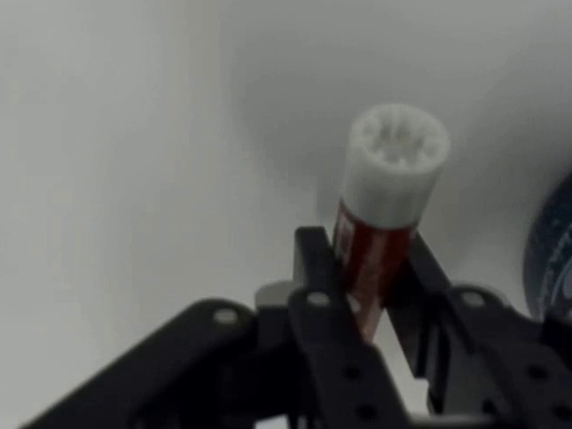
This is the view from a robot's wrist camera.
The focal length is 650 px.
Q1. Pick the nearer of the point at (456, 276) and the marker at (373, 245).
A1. marker at (373, 245)

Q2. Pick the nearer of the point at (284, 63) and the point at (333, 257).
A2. point at (333, 257)

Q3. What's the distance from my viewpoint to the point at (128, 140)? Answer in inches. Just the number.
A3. 7.5

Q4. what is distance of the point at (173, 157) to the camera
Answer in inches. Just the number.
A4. 7.6

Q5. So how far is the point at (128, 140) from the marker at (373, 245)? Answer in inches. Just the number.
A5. 3.5

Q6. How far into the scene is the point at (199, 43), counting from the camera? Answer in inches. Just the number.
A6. 7.0

